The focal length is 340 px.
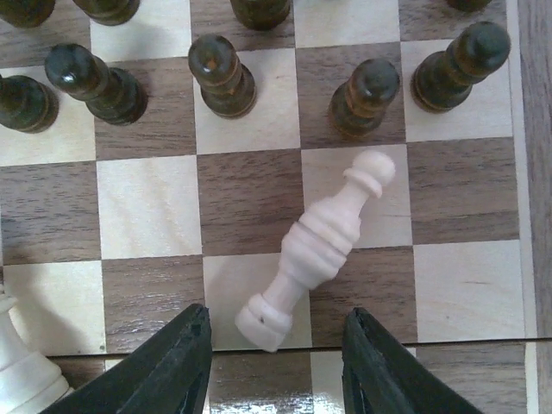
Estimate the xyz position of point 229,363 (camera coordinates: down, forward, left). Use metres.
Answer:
(0.047, 0.099, 0.013)

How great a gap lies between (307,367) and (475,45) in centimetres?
9.2

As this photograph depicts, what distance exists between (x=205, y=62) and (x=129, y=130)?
0.040 m

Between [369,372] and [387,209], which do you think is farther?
[387,209]

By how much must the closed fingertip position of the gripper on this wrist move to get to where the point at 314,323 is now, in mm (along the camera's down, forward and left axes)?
(2, 2, -10)

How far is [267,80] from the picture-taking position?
0.099 meters

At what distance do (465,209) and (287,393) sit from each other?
7.5 cm

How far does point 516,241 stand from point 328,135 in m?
0.062

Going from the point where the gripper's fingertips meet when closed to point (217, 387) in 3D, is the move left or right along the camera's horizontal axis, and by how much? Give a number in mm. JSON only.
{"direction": "left", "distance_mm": 19}

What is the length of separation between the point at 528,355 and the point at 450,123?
0.231 ft

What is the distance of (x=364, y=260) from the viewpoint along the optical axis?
0.098 meters

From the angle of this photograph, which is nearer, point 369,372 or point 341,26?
point 369,372

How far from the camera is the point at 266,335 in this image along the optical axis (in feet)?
0.316

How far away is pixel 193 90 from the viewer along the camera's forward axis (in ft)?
0.327

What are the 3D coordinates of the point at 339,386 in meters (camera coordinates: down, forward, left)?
(0.053, 0.098, -0.019)

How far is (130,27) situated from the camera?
0.330 ft

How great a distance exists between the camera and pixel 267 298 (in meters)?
0.095

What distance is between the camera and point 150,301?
0.327 feet

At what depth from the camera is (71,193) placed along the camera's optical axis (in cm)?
10.1

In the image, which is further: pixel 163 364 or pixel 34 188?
pixel 34 188

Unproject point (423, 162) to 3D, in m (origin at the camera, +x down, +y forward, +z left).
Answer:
(-0.012, 0.097, -0.043)

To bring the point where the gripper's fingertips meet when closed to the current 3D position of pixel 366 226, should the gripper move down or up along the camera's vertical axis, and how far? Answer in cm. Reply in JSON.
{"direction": "up", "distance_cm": 2.7}

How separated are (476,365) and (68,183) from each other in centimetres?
13.2

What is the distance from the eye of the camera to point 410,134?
97 mm

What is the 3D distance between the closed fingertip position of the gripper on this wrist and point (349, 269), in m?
0.025
